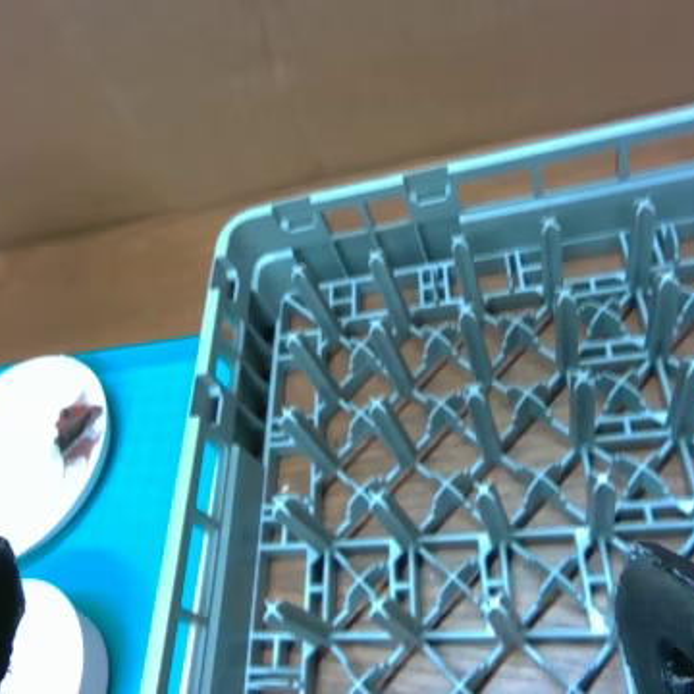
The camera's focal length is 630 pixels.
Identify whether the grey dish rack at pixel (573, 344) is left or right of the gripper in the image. right
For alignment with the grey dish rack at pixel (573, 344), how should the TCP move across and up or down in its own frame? 15.3 cm right, 8.5 cm down
